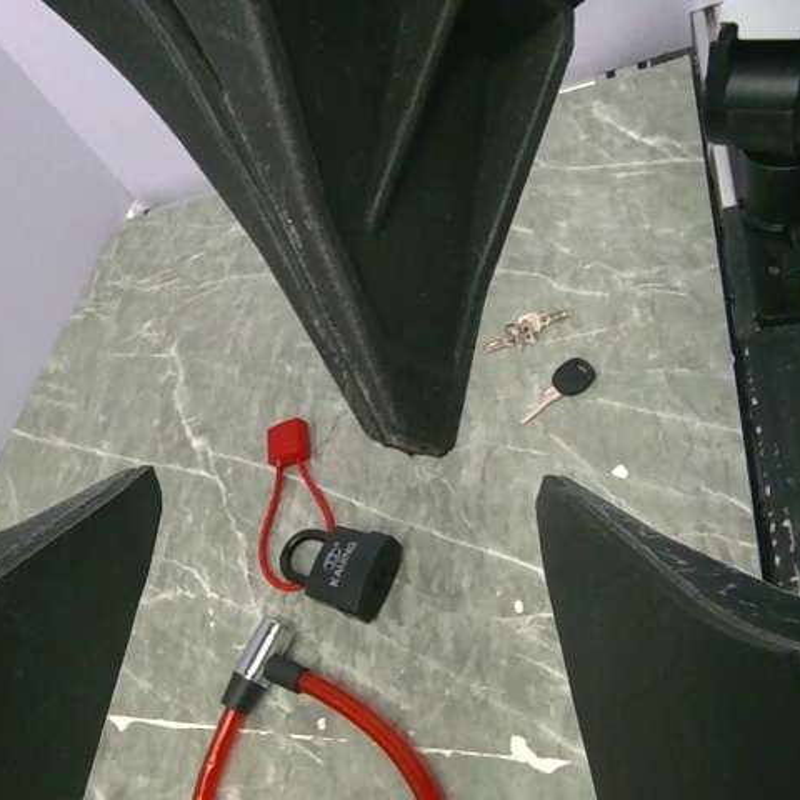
- Cutting away the image from the top down, is the key at pixel (575, 374) gone before the padlock?
= yes
- Sorting the key at pixel (575, 374) and the padlock by pixel row counted from the top, smallest first, which ends up first in the list: the padlock or the key at pixel (575, 374)?
= the key
- I want to add a text label beside the key at pixel (575, 374) on its side away from the gripper. Should it go to the right or left of the key at pixel (575, 374)?
= right
- In a mirror-image copy of this picture, where would the padlock be relative to the key at pixel (575, 374): right or left?
= right
